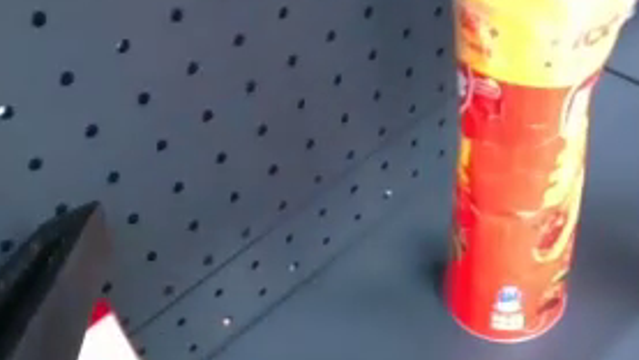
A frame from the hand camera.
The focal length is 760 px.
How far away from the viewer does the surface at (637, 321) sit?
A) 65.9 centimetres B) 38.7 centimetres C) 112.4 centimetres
B
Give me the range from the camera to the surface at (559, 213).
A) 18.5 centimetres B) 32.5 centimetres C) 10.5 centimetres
B
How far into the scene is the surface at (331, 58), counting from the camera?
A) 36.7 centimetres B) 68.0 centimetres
A
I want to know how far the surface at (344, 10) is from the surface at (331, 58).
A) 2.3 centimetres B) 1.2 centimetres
A
